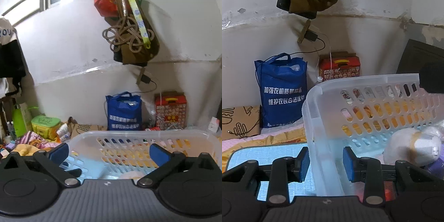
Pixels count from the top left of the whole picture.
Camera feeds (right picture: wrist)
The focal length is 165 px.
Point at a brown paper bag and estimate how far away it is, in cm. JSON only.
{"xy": [234, 123], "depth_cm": 79.4}
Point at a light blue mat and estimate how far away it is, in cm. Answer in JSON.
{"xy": [273, 153], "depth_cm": 27.6}
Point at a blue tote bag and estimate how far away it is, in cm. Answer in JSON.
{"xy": [283, 92], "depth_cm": 77.7}
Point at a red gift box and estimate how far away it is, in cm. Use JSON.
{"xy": [340, 66], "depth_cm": 96.1}
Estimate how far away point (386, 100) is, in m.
0.225
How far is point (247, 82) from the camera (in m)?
0.822
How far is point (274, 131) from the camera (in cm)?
78.1
